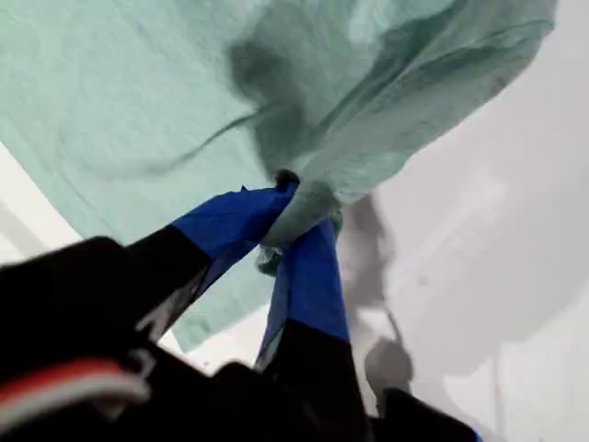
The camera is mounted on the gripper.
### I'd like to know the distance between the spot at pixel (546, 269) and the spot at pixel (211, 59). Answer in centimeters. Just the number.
23.1

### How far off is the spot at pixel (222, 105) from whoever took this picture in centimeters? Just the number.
27.2

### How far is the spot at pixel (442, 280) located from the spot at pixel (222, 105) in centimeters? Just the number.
17.6

